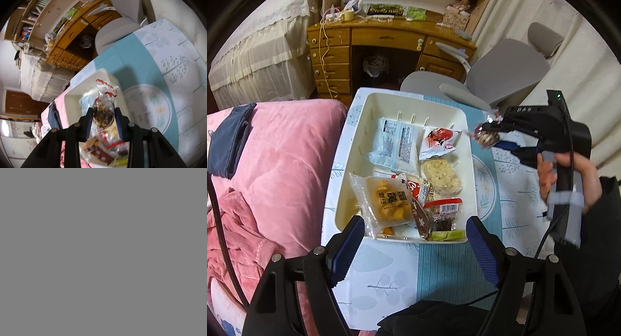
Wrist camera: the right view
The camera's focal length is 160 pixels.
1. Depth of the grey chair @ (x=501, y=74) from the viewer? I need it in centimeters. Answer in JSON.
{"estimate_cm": 61.2}
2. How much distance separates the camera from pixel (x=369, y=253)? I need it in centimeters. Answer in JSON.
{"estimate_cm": 28.3}
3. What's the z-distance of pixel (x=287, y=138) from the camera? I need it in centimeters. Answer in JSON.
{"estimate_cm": 46.8}
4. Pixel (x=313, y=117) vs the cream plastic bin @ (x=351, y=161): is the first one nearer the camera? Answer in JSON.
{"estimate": false}
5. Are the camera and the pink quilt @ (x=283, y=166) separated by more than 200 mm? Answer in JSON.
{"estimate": true}
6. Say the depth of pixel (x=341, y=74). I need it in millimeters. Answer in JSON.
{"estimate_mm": 1018}
